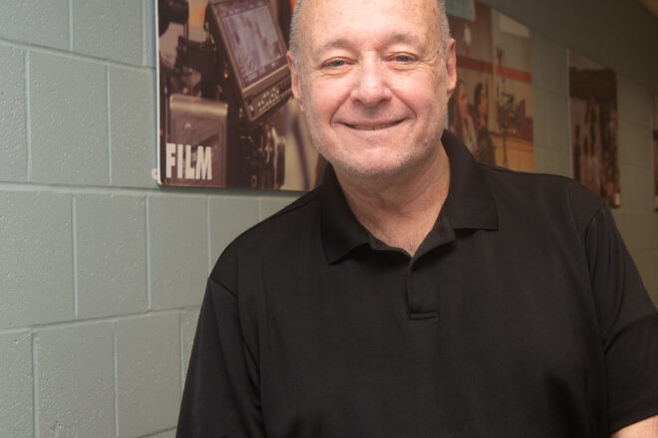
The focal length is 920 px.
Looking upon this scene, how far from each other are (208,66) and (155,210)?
1.23 feet

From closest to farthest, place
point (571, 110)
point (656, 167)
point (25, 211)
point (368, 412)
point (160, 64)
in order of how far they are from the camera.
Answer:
1. point (368, 412)
2. point (25, 211)
3. point (160, 64)
4. point (571, 110)
5. point (656, 167)

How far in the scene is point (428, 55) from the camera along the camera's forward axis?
4.08ft

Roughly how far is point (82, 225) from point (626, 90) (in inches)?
180

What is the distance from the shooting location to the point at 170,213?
2.04m

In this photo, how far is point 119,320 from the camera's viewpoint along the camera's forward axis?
1.90m

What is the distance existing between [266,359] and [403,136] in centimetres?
35

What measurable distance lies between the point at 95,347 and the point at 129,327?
4.4 inches

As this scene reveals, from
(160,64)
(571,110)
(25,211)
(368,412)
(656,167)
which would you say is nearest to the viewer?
(368,412)

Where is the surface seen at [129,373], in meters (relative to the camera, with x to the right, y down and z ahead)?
(-0.42, 0.32, 1.92)

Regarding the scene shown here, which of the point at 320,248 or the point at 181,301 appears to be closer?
the point at 320,248

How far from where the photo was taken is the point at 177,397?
2.06 metres

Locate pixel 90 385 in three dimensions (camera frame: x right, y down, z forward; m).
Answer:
(-0.47, 0.33, 1.81)

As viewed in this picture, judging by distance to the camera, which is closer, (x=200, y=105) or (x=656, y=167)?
(x=200, y=105)

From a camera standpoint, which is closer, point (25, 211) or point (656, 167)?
point (25, 211)

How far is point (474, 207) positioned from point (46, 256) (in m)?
0.85

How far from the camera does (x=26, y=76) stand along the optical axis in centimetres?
168

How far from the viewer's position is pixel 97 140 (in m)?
1.84

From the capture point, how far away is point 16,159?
1.65 metres

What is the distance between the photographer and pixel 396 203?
4.27 ft

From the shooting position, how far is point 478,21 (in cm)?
360

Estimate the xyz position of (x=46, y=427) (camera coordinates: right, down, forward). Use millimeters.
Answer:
(-524, 387, 1709)

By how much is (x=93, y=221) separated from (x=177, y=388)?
0.46 m
